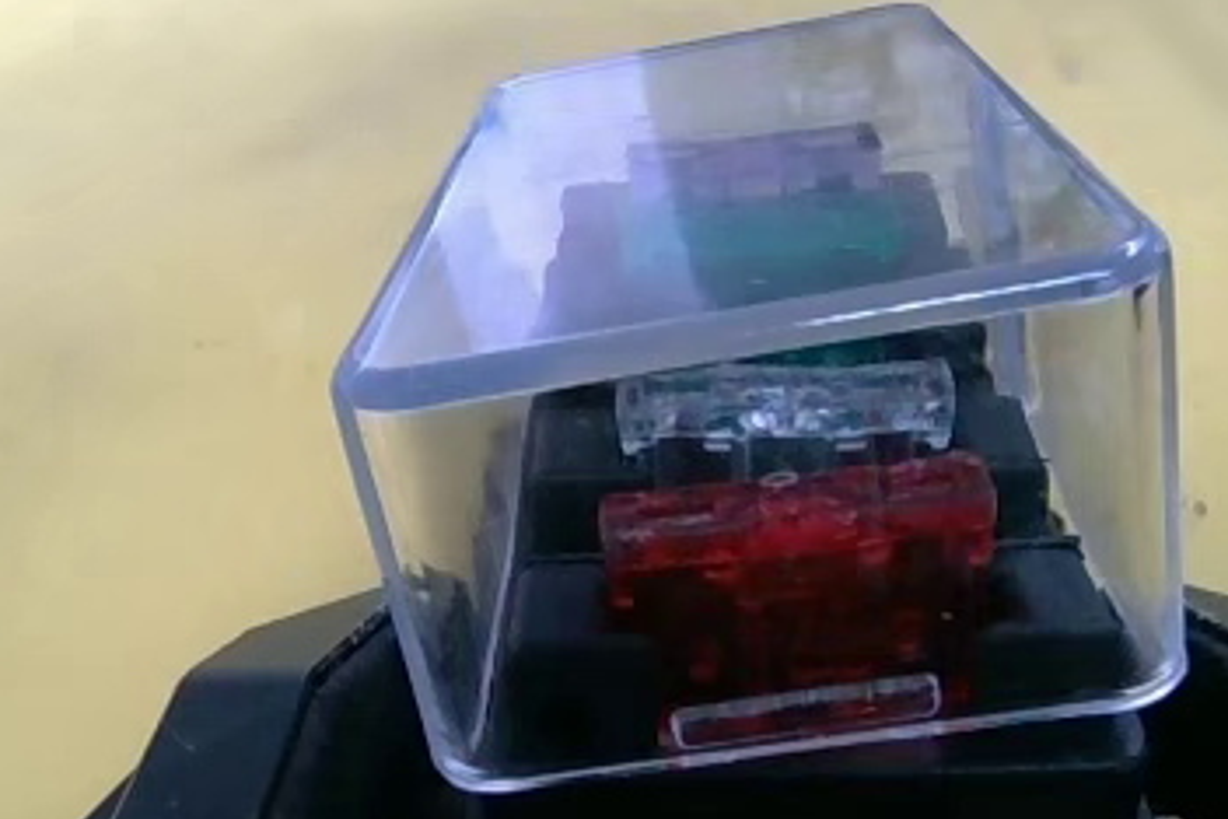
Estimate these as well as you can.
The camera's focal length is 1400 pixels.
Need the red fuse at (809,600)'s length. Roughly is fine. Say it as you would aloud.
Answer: two centimetres
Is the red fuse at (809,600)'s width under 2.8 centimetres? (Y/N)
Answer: Y
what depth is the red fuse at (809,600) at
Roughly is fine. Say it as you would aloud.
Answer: seven centimetres
